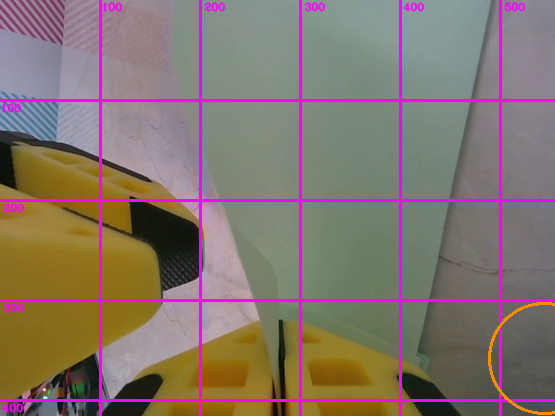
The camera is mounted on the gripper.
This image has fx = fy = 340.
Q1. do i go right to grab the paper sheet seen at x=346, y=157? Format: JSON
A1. {"estimate": true}

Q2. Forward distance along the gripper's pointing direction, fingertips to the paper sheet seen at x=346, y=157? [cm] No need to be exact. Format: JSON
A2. {"estimate_cm": 3}

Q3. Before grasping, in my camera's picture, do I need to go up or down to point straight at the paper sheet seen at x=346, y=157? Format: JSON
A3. {"estimate": "up"}

